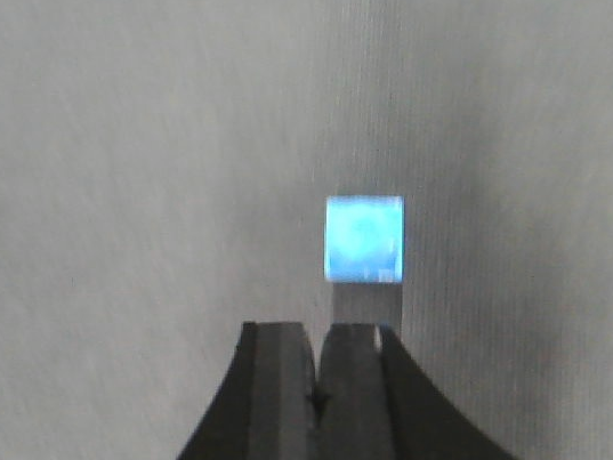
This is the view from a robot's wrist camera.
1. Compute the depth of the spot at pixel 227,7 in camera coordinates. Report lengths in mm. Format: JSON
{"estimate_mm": 292}
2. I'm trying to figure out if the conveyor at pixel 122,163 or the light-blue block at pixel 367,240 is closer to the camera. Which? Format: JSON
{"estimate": "light-blue block"}
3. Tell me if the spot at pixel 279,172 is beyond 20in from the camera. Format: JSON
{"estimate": false}
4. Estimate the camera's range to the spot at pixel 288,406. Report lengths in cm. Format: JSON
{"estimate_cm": 9}
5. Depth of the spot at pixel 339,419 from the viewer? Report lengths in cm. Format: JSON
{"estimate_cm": 9}
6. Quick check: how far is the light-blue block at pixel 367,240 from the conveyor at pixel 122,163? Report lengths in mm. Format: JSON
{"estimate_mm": 138}
